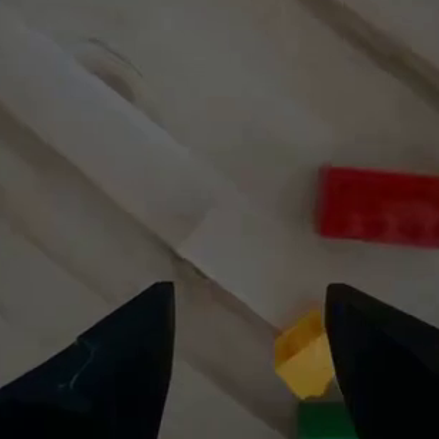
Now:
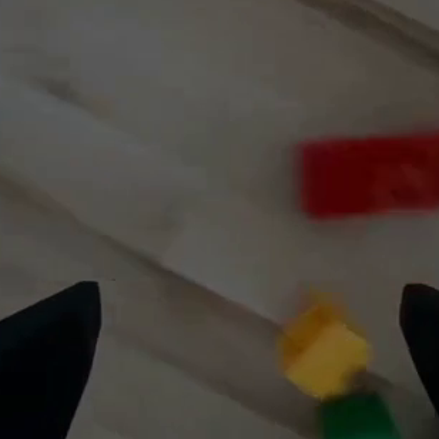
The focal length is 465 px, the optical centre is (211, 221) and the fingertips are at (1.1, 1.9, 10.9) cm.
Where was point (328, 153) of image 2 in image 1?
[346, 180]
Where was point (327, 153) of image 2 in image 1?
[345, 180]
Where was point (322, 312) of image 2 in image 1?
[316, 323]
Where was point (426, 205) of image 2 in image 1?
[427, 243]
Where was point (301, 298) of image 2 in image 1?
[300, 307]
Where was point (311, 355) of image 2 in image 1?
[299, 359]
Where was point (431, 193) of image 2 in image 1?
[433, 232]
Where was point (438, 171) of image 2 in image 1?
out of view
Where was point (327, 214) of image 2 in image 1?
[335, 235]
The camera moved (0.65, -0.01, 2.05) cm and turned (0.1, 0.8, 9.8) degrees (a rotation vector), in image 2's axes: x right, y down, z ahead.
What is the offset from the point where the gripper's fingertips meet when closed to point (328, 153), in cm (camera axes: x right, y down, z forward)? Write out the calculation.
Same point in image 1: (346, 180)
Lens distortion: small
Without the rotation = (346, 180) rotated by (-0.1, -0.8, -9.8) degrees = (330, 159)
Parallax in y = 159 - 153 = 6 px, too small to triangulate
Depth by eye ≈ 19.0 cm
Right of the camera = (x - centre x) × depth / focal length = (328 - 211) × 19.0 / 465 = 4.8 cm
Down from the camera = (y - centre y) × depth / focal length = (153 - 221) × 19.0 / 465 = -2.8 cm
From the fingertips = (right, down, depth) - fingertips = (4.8, -2.8, 19.0) - (1.1, 1.9, 10.9) = (3.7, -4.7, 8.1) cm
Between the fingers? no
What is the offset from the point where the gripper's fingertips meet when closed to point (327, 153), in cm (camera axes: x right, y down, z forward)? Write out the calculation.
Same point in image 1: (345, 180)
Lens distortion: small
Without the rotation = (345, 180) rotated by (-0.1, -0.8, -9.8) degrees = (329, 159)
Parallax in y = 159 - 153 = 6 px, too small to triangulate
Depth by eye ≈ 19.0 cm
Right of the camera = (x - centre x) × depth / focal length = (327 - 211) × 19.0 / 465 = 4.7 cm
Down from the camera = (y - centre y) × depth / focal length = (153 - 221) × 19.0 / 465 = -2.8 cm
From the fingertips = (right, down, depth) - fingertips = (4.7, -2.8, 19.0) - (1.1, 1.9, 10.9) = (3.6, -4.7, 8.1) cm
Between the fingers? no
